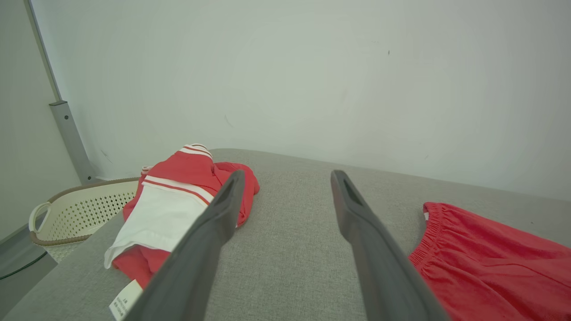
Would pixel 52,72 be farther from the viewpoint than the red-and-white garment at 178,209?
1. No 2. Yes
2. Yes
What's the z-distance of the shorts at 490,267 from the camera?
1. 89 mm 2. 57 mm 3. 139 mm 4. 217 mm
4. 217 mm
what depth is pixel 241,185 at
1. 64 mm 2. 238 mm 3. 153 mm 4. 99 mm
4. 99 mm
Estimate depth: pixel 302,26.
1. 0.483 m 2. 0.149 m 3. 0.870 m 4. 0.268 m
1. 0.483 m
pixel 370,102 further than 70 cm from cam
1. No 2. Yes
1. No
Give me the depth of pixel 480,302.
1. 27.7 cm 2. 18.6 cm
2. 18.6 cm
